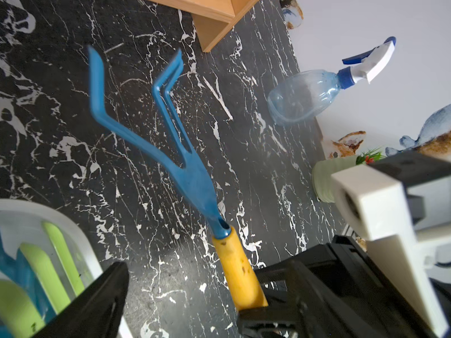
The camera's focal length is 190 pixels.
Q1. how far forward must the claw go to be level with the yellow handle near (243, 283)
[1] 25 mm
[2] 37 mm
A1. [1]

Q2. Distance and direction, both horizontal and vertical, from the gripper's aim to the yellow handle near (243, 283)?
[1] right: 26 mm / down: 48 mm
[2] left: 26 mm / up: 48 mm
[3] right: 26 mm / up: 48 mm
[4] left: 26 mm / down: 48 mm
A2. [1]

